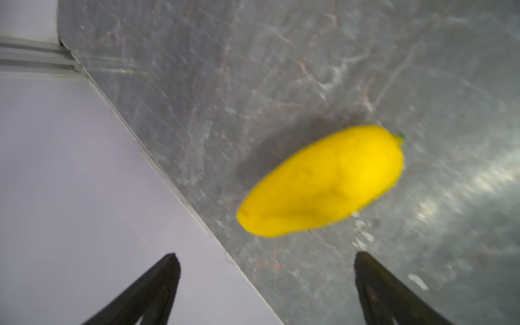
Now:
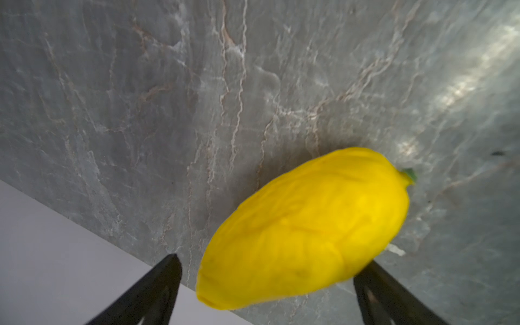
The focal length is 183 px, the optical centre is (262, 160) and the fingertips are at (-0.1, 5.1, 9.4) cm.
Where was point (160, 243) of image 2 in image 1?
[224, 206]
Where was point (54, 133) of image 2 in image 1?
[189, 98]
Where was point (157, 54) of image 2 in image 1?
[307, 84]
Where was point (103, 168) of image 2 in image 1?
[213, 136]
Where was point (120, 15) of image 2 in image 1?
[295, 51]
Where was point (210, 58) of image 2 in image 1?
[346, 102]
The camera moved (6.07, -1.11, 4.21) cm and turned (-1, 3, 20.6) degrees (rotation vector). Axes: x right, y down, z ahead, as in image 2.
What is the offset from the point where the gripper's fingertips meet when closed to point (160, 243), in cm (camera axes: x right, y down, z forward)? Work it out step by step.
In image 1: (224, 206)
Lens distortion: small
Without the rotation = (224, 206) rotated by (1, -3, -20.6) degrees = (233, 215)
Disparity in x = 233 - 160 = 73 px
Pixels from centre = 233 - 262 = -29 px
Depth = (focal length · move right - pixels from centre · move ahead) / disparity = (183 · 6.07 - (-29) · 4.21) / 73 = (1110.81 - (-122.09)) / 73 = 1232.9 / 73 = 16.9 cm
Right of the camera ≈ -9.5 cm
Down from the camera ≈ 7.1 cm
From the fingertips = (right, down, depth) - fingertips = (-9.5, 7.1, 16.9) - (-0.1, 5.1, 9.4) = (-9.4, 2.0, 7.5) cm
Is that point where the fingertips would close? no
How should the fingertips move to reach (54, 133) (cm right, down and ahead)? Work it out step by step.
In image 1: (189, 98)
Lens distortion: small
Without the rotation = (189, 98) rotated by (1, -3, -20.6) degrees = (159, 125)
Disparity in x = 159 - 54 = 105 px
Pixels from centre = 159 - 262 = -103 px
Depth = (focal length · move right - pixels from centre · move ahead) / disparity = (183 · 6.07 - (-103) · 4.21) / 105 = (1110.81 - (-433.63)) / 105 = 1544.44 / 105 = 14.7 cm
Right of the camera ≈ -16.8 cm
Down from the camera ≈ -2.0 cm
From the fingertips = (right, down, depth) - fingertips = (-16.8, -2.0, 14.7) - (-0.1, 5.1, 9.4) = (-16.7, -7.1, 5.3) cm
Is that point where the fingertips would close? no
